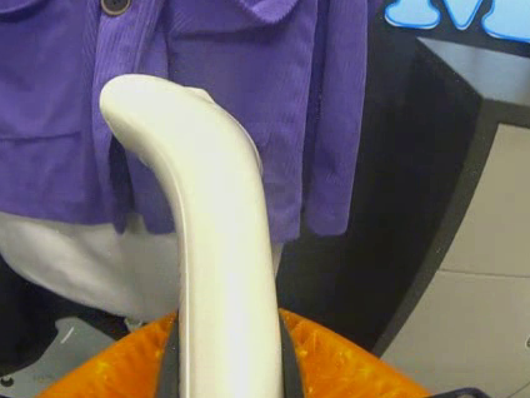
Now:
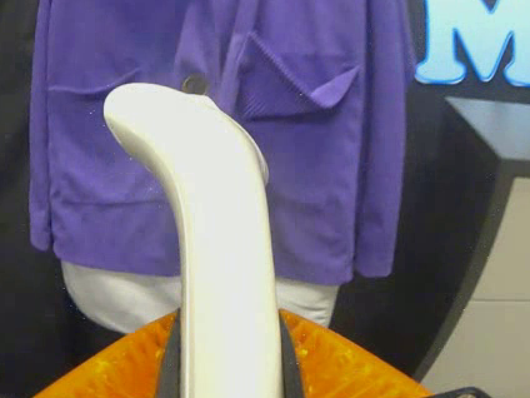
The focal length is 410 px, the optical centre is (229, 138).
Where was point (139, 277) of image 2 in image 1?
[60, 224]
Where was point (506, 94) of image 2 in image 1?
[484, 42]
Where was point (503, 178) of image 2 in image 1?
[484, 126]
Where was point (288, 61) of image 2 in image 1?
out of view
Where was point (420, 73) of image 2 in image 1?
[390, 14]
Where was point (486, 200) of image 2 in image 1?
[461, 158]
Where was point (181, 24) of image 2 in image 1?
out of view
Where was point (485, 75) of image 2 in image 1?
[461, 23]
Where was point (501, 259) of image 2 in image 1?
[476, 222]
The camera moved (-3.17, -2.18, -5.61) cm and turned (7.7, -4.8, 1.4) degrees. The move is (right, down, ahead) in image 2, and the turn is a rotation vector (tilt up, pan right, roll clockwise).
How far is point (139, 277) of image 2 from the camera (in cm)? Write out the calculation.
Match in image 1: (60, 224)
Lens distortion: too large to triangulate
Estimated depth ≈ 43.1 cm
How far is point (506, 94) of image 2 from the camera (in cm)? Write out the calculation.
Match in image 1: (484, 42)
Lens distortion: too large to triangulate
Estimated depth ≈ 74.0 cm
